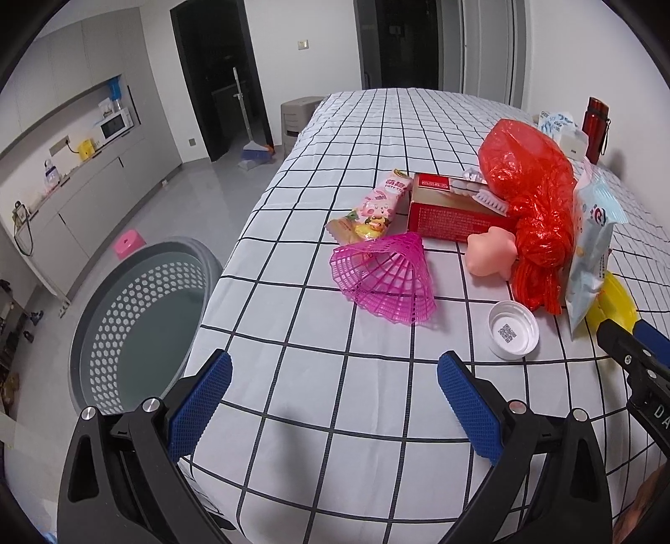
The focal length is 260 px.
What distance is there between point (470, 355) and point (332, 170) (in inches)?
10.28

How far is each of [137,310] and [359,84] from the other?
2.205 metres

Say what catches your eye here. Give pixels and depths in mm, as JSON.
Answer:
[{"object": "grey perforated basket", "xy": [138, 317], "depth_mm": 319}, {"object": "checked tablecloth", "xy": [377, 134], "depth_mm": 386}, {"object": "red plastic bag", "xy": [527, 176], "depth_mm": 136}, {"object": "pink stool", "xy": [129, 242], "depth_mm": 1309}]

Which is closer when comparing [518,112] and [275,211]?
[275,211]

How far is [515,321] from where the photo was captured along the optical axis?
5.80 inches

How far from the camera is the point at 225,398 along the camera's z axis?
0.135 metres

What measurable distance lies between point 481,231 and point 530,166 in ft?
0.225

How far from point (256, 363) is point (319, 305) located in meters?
0.057

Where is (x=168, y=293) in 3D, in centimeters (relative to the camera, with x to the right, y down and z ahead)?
(-26.2, 2.2, 34.2)

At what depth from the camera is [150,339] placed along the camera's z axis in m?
0.338

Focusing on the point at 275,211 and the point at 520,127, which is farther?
the point at 275,211

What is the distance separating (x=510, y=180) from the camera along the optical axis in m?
0.151

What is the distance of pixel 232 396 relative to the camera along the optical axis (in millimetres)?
136

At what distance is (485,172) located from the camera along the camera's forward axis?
174 mm

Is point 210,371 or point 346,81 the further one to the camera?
point 346,81

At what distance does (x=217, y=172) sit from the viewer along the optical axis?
2173 millimetres

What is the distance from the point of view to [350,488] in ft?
0.322

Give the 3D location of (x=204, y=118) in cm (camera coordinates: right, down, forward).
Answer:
(-139.7, -171.5, 206.9)
